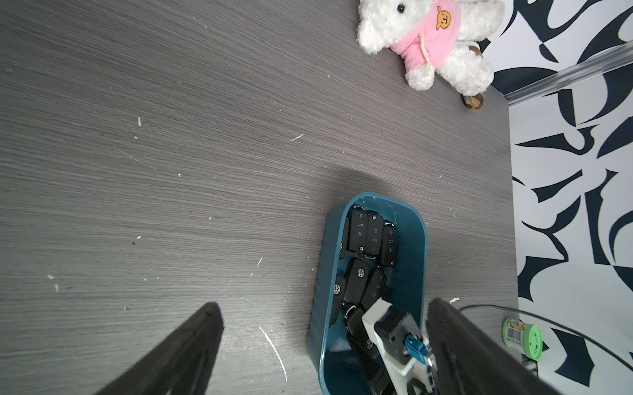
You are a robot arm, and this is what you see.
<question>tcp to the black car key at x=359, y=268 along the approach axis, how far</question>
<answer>Approximately 187 mm.</answer>
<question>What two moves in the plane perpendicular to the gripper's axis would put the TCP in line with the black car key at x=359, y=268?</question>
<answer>Right by 59 mm and down by 160 mm.</answer>
